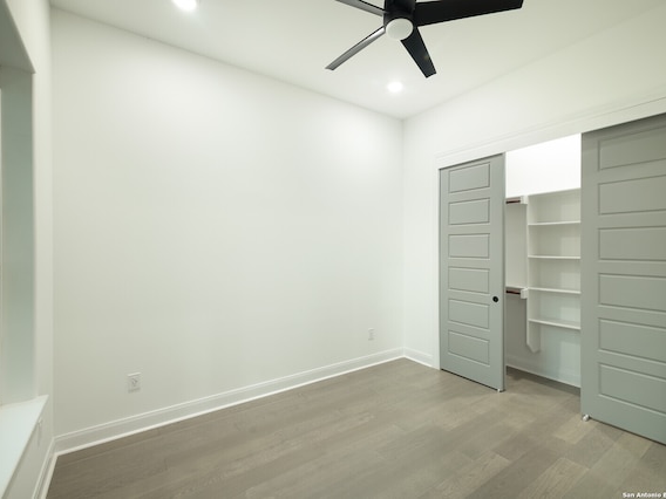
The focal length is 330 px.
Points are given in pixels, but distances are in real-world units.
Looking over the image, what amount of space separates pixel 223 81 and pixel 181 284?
6.11 ft

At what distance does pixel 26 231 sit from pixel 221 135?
5.26ft

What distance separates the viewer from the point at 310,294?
3518mm

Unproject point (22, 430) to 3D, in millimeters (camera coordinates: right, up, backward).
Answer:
(-1480, -868, -1642)

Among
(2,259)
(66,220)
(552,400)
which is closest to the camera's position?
(2,259)

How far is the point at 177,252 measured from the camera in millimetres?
2805

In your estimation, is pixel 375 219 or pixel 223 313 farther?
pixel 375 219

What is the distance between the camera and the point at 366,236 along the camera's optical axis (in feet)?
13.0

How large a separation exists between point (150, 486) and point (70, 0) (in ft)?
10.6

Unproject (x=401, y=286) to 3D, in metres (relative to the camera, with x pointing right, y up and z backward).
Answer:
(0.92, -0.49, -4.28)

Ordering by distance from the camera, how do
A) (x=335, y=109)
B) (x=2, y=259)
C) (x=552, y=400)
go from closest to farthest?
(x=2, y=259) < (x=552, y=400) < (x=335, y=109)

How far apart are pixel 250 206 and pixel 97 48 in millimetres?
1584

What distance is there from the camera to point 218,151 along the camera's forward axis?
299 centimetres

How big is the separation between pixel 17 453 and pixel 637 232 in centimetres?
386

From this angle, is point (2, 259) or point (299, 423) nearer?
point (2, 259)

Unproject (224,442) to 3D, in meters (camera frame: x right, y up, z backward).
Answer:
(-0.80, -1.44, -2.47)

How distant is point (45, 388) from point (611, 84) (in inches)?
178

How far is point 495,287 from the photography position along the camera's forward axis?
10.5 ft

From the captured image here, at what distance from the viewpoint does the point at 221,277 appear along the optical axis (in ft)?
9.84

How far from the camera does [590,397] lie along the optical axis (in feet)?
8.49

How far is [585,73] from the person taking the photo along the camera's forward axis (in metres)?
2.56

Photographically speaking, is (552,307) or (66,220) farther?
(552,307)

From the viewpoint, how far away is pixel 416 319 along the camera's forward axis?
410cm
